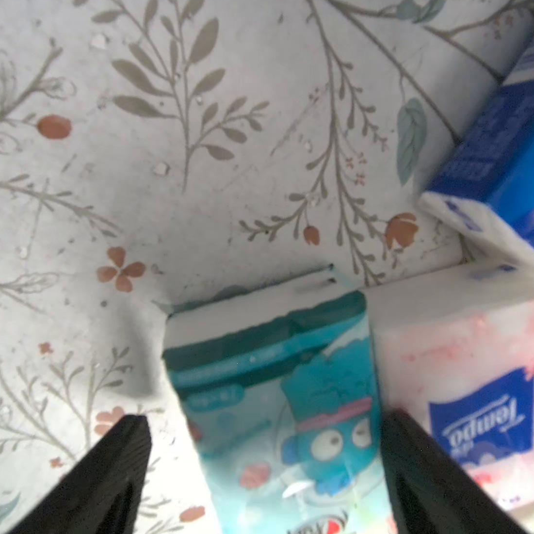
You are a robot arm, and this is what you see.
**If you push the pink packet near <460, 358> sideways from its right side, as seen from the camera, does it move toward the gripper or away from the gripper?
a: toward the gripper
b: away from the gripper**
a

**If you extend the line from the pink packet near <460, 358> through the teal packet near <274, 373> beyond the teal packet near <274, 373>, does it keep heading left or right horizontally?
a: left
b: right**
a

